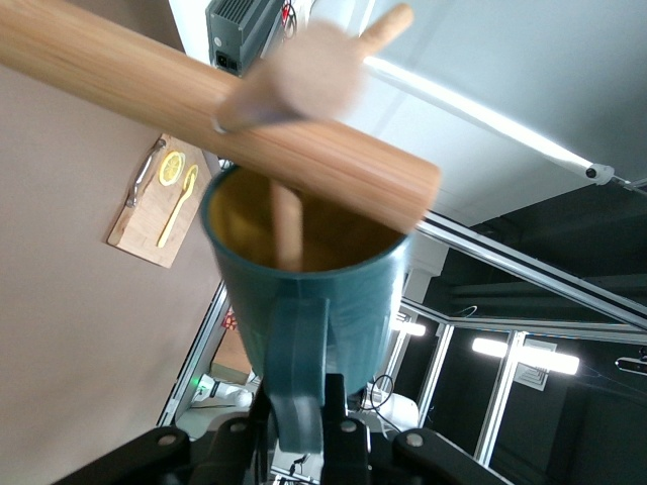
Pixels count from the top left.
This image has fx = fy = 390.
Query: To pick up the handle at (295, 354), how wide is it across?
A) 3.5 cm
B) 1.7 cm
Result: B)
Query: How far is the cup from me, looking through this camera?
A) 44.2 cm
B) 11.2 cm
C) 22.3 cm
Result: B)
